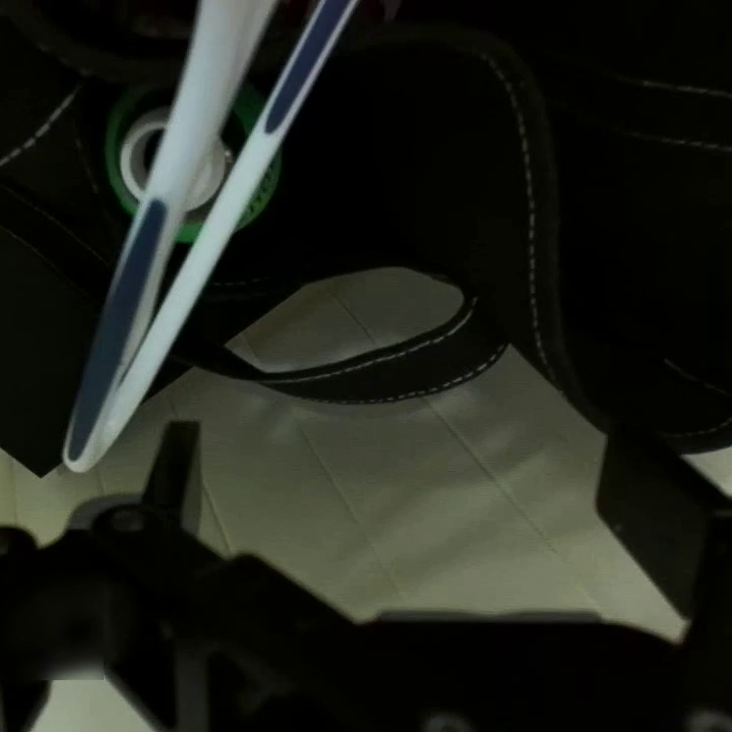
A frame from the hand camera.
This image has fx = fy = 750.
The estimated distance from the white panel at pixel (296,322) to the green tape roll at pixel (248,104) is 36.1 cm.
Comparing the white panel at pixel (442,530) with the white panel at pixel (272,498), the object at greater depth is the white panel at pixel (272,498).
